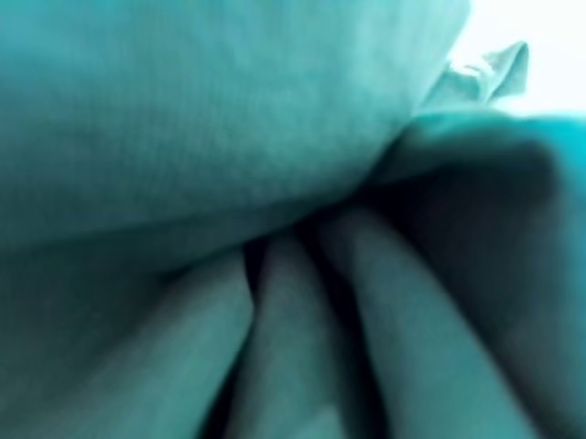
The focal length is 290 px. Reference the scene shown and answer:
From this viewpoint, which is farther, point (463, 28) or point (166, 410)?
point (463, 28)

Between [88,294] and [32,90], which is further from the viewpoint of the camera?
[88,294]

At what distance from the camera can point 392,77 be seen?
6.3 centimetres

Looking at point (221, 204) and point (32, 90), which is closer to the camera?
point (32, 90)

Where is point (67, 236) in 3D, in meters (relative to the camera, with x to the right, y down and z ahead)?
(-0.044, 0.001, 0.060)

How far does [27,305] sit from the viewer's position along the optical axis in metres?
0.058

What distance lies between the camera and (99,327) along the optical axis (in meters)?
0.061

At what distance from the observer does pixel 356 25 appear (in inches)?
2.10

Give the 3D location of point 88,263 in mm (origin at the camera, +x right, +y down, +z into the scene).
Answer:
(-42, 7, 63)

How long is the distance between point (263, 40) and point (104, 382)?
64mm

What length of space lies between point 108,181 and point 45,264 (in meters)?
0.026

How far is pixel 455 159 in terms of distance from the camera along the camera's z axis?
0.067 m

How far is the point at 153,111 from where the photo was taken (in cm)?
4.9

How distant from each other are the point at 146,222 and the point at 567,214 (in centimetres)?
8.1

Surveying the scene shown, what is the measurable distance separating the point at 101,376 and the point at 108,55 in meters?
0.052

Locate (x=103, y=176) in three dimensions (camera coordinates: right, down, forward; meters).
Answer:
(-0.032, -0.010, 0.052)

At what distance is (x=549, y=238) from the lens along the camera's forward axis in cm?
5.4

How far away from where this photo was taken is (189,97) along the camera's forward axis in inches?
1.97

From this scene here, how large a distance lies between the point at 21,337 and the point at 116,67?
54 mm

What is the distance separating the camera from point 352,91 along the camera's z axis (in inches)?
2.36
